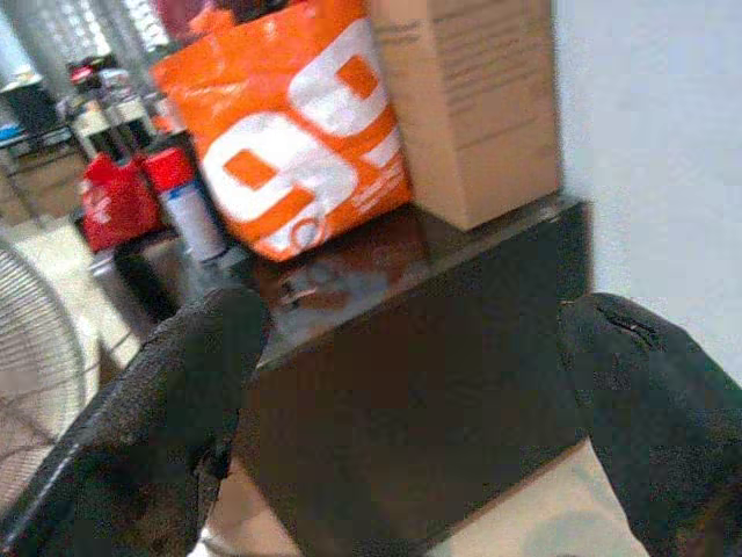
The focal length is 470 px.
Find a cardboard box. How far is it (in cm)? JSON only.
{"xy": [467, 63], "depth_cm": 54.3}
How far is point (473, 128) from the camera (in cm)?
58.0
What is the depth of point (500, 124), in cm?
59.4
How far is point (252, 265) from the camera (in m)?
0.740
